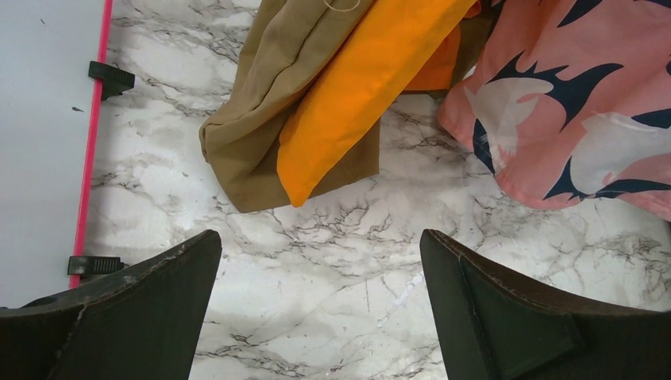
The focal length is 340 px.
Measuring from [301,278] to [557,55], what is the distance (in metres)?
0.260

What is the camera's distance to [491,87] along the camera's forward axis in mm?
269

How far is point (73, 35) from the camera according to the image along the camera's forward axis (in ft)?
0.850

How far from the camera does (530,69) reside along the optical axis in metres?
0.238

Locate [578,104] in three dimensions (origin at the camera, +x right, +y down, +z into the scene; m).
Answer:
(0.156, -0.059, 0.220)

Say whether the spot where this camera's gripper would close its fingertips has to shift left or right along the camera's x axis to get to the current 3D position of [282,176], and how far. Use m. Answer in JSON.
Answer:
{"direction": "left", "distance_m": 0.034}

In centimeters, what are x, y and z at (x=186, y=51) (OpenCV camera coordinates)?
(-15.1, -14.1, 33.6)

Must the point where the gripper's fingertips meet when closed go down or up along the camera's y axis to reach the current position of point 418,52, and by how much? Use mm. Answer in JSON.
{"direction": "up", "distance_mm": 87}

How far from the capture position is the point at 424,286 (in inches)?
13.45

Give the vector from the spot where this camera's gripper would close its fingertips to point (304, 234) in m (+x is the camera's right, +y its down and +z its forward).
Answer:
(-0.025, 0.019, 0.172)

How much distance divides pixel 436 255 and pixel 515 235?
30.9cm

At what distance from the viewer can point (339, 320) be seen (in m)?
0.310

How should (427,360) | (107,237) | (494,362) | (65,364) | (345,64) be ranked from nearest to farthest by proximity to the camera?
1. (65,364)
2. (494,362)
3. (345,64)
4. (107,237)
5. (427,360)

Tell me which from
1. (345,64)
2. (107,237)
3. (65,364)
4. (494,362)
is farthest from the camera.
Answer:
(107,237)

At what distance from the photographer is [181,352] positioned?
0.110 m

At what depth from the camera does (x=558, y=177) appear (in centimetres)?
23.9

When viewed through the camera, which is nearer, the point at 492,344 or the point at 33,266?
the point at 492,344

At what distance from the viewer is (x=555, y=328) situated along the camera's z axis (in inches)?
2.37

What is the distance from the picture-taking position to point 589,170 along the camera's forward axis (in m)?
0.226

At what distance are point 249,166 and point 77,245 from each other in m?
0.137

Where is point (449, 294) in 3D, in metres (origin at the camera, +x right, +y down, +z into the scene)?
(0.037, 0.033, 0.114)

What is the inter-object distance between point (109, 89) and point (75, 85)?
2.6 cm

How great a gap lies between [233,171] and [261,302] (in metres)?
0.115

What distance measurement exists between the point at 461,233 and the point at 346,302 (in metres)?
0.147

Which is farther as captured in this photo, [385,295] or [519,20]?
[385,295]

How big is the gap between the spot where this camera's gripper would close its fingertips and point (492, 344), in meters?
0.081
